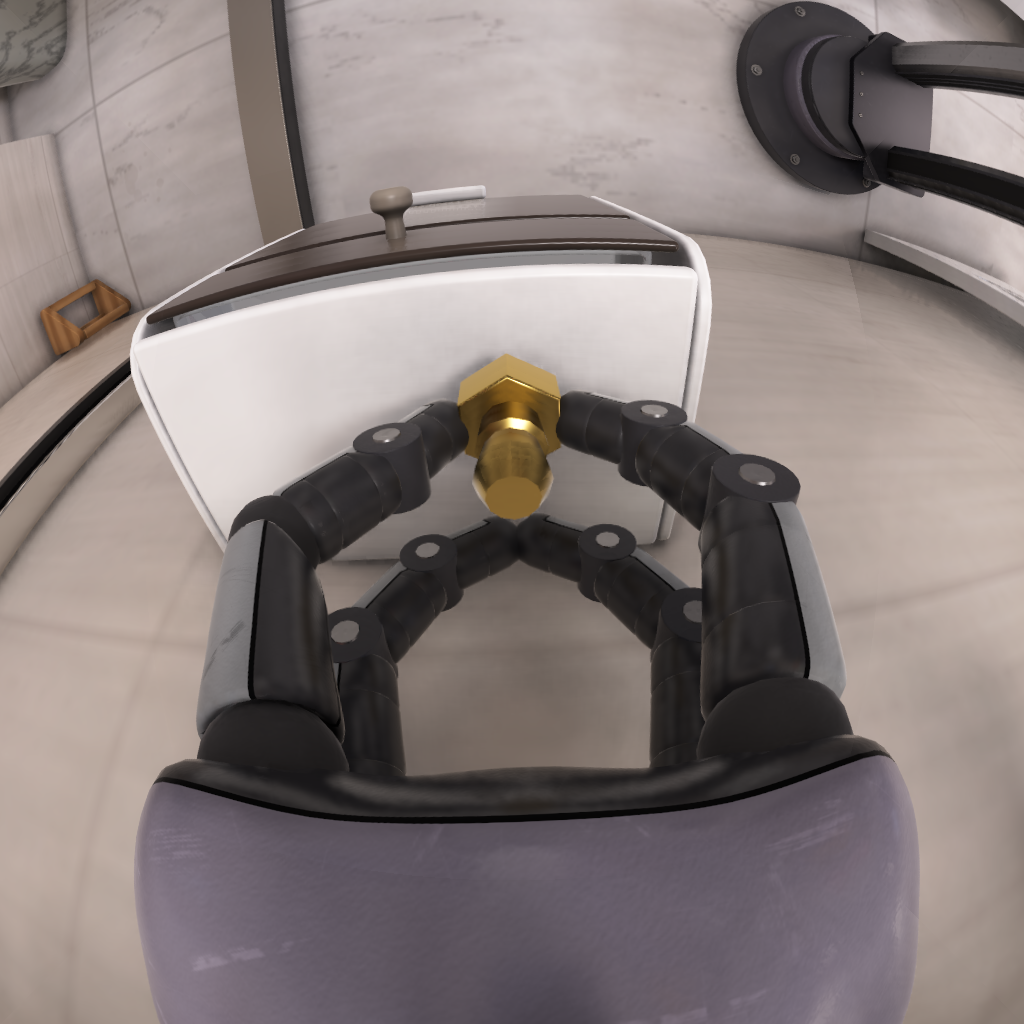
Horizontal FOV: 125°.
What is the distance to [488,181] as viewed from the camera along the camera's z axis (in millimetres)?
788

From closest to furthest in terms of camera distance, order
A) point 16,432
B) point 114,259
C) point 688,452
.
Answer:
point 688,452, point 16,432, point 114,259

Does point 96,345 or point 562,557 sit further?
point 96,345

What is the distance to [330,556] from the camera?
89 millimetres

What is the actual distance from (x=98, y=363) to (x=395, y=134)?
0.713 meters

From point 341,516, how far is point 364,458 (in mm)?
14

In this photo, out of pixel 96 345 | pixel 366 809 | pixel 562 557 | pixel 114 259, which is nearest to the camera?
pixel 366 809

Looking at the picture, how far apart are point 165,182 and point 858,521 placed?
1.337 m

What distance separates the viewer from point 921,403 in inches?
11.59

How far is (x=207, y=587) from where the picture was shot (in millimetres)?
194

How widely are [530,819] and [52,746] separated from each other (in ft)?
0.813

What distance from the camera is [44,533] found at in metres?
0.234

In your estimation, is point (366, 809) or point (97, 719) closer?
point (366, 809)

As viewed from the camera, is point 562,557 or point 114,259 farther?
point 114,259

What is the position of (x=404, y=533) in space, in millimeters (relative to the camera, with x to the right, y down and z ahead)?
(-44, 9, 190)

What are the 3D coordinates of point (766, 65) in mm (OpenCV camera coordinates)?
(514, -901, 534)

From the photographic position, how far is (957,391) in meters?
0.317

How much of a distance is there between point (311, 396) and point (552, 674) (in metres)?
0.127

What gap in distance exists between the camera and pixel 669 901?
22 mm

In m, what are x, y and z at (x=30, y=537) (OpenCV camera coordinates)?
(-0.384, 0.020, 0.232)

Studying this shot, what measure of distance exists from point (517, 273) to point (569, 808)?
12.9 centimetres

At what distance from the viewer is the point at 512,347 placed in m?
0.137

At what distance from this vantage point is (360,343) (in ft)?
0.440
